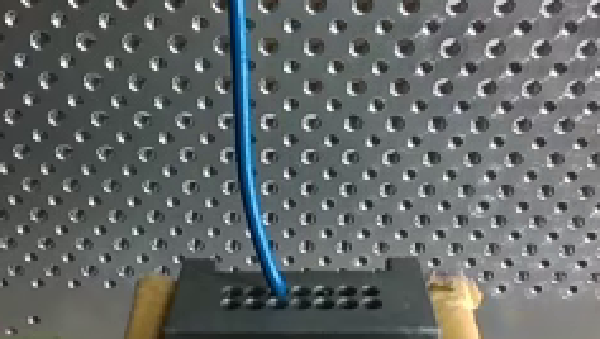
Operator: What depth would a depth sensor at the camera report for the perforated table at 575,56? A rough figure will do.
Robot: about 14 inches
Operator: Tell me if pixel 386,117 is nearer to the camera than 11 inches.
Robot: nope
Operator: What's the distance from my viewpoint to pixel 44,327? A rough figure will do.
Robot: about 17 inches
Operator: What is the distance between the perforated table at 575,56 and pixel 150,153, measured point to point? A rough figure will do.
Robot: about 8 inches
